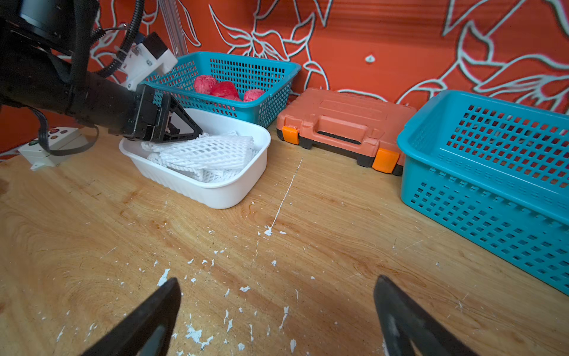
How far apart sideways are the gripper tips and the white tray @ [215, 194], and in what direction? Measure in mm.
About 91 mm left, I think.
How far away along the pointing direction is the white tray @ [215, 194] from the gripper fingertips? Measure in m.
Close to 0.178 m.
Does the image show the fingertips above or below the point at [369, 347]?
The fingertips appear above the point at [369, 347] in the image.
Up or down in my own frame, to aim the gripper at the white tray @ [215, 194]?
It's down.
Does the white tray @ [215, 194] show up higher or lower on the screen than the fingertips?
The white tray @ [215, 194] is higher in the picture.
